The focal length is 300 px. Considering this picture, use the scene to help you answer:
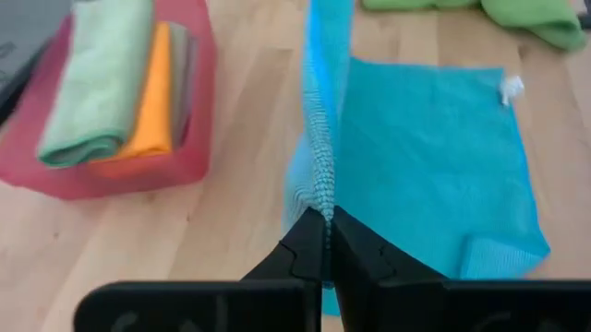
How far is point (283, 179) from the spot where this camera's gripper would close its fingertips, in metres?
0.201

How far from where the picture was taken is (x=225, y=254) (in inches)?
10.82

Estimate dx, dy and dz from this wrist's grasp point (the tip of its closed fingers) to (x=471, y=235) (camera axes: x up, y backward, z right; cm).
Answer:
(-4.0, -15.2, 14.3)

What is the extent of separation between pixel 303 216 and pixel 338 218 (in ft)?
0.036

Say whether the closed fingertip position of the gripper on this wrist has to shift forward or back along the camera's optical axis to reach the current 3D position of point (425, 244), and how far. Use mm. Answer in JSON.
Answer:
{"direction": "forward", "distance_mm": 153}

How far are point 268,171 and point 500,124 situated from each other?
253 millimetres

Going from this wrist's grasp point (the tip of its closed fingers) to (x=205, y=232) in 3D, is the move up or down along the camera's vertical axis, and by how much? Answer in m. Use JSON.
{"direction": "down", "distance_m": 0.043}

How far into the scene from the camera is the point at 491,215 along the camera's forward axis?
269 mm

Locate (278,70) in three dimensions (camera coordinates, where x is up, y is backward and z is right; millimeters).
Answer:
(129, -390, -25)

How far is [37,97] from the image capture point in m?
0.323

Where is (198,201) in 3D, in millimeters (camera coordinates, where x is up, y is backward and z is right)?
(-33, -305, -102)

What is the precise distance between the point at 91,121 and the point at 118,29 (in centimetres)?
12.2

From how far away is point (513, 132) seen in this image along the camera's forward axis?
310mm

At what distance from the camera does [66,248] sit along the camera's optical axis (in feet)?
0.956

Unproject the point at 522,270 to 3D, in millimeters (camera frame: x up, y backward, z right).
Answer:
(-83, -242, 183)

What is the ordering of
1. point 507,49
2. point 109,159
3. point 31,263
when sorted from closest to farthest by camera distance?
point 109,159 < point 31,263 < point 507,49

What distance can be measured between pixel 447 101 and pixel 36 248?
46.0 cm

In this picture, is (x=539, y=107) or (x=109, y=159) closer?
(x=109, y=159)

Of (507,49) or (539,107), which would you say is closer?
(539,107)

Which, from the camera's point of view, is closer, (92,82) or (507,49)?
(92,82)

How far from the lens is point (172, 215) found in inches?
11.80

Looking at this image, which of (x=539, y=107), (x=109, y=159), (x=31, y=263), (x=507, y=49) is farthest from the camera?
(x=507, y=49)

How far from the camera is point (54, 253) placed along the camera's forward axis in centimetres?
29.0

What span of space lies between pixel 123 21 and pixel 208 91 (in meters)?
0.109

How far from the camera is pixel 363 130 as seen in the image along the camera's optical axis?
12.99 inches

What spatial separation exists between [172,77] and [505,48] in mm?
408

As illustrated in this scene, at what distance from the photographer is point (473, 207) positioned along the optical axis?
0.901 ft
